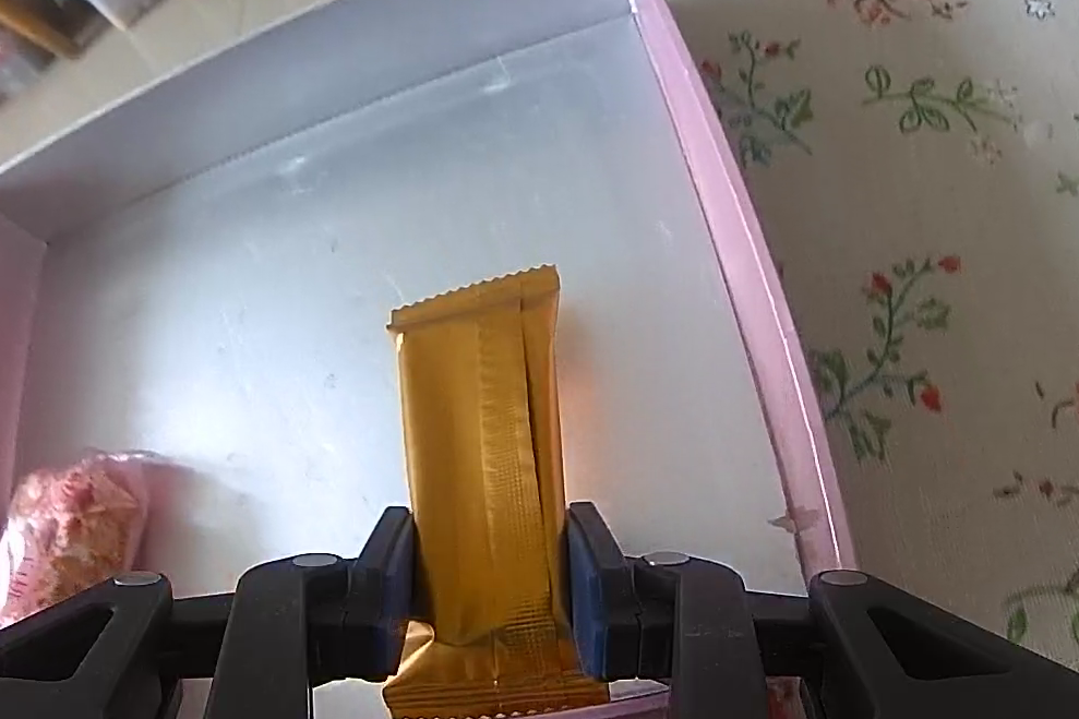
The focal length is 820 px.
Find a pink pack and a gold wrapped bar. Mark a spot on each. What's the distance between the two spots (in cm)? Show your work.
Pink pack: pixel (74, 513), depth: about 19.4 cm
Gold wrapped bar: pixel (484, 448), depth: about 12.1 cm
Offset across the image: about 11.5 cm
Depth offset = 19.4 - 12.1 = 7.3 cm
Distance = sqrt(offset across the image^2 + depth offset^2) = sqrt(11.5^2 + 7.3^2) = 13.6 cm
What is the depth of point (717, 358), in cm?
18.1
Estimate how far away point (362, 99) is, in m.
0.249
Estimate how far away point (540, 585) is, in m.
0.117
